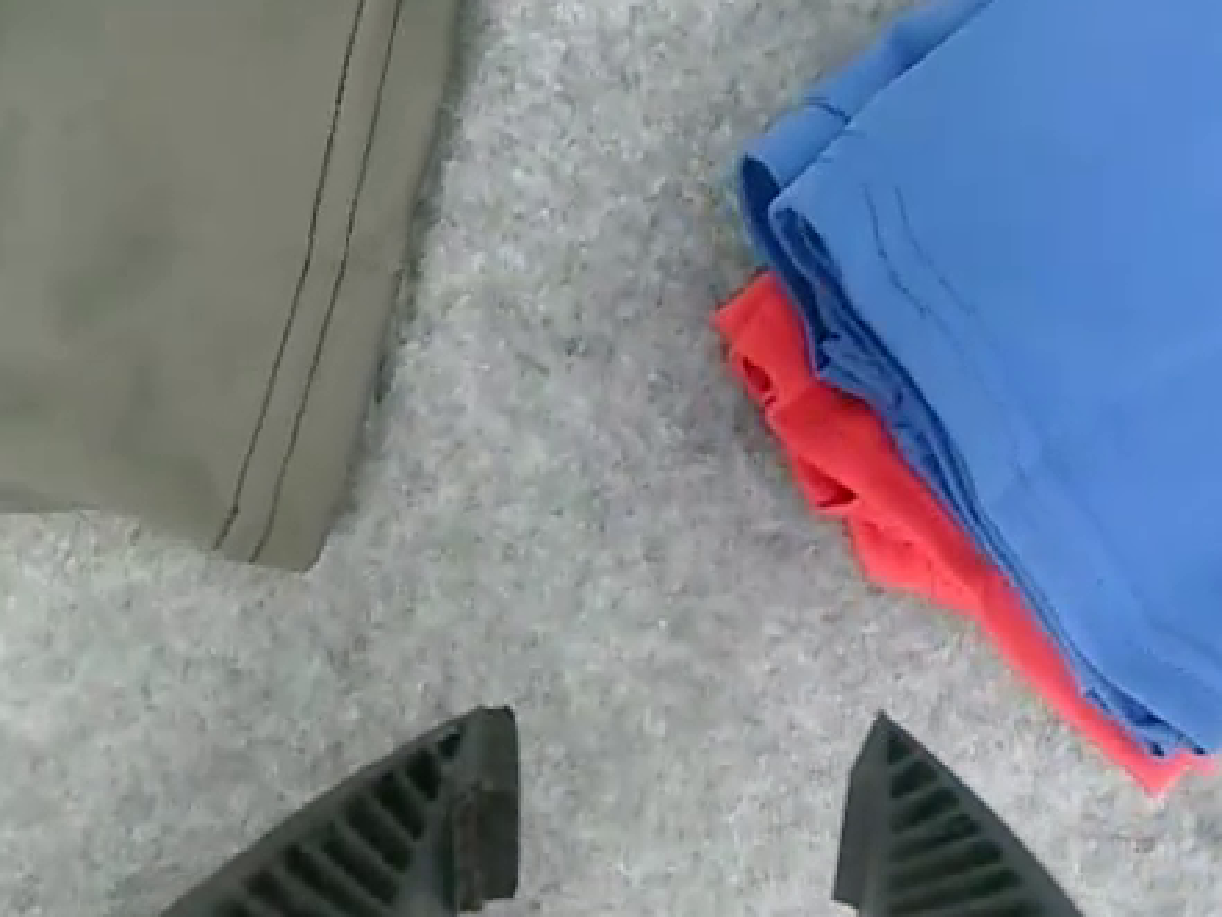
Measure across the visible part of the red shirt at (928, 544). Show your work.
True size: about 13.9 cm
Endpoints: (718, 312), (1153, 794)
Apparent size = sqrt((1153 - 718)^2 + (794 - 312)^2) = 649 px
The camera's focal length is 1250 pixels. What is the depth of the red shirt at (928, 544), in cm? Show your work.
Distance from the camera = focal length * true size / apparent size = 1250 * 13.9 / 649 = 26.8 cm
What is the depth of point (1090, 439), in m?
0.246
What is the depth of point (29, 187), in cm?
23.4
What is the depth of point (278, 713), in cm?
25.1
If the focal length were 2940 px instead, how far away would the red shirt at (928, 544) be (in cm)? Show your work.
Distance from the camera = focal length * true size / apparent size = 2940 * 13.9 / 649 = 63.0 cm
